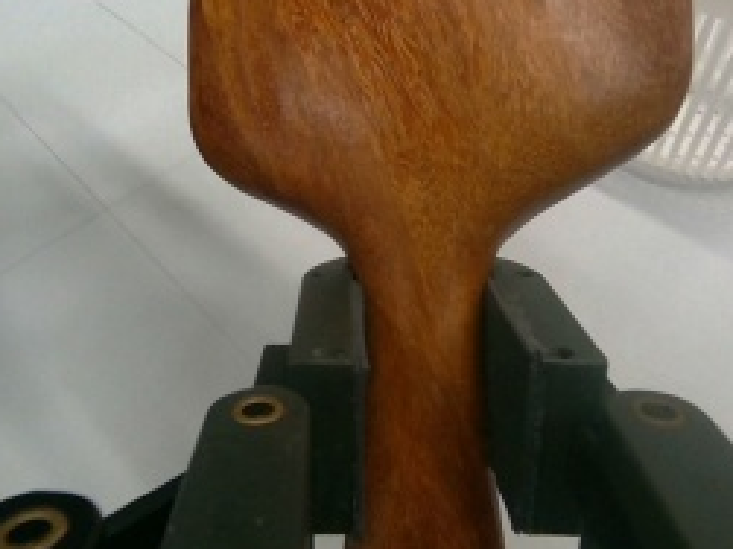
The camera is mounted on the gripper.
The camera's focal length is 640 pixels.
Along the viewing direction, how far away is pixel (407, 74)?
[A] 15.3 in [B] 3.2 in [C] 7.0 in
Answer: B
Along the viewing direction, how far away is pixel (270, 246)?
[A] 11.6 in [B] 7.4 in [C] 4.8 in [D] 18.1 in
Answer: A
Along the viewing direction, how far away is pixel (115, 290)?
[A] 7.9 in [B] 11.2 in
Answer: B
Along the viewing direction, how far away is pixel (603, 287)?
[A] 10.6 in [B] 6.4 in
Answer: A
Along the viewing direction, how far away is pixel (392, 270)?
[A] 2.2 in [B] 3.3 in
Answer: B
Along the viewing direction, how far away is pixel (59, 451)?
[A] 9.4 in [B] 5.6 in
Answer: A
